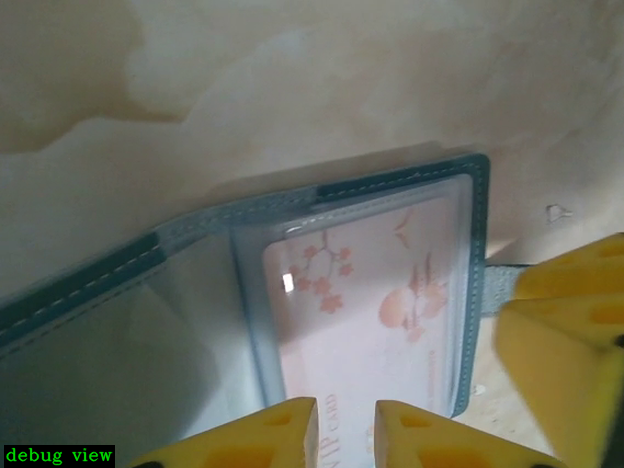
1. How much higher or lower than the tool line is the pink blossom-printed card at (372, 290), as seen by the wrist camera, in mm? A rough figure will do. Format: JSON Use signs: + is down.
{"down_mm": -14}
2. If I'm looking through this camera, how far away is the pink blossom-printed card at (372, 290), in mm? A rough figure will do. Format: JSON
{"result_mm": 115}
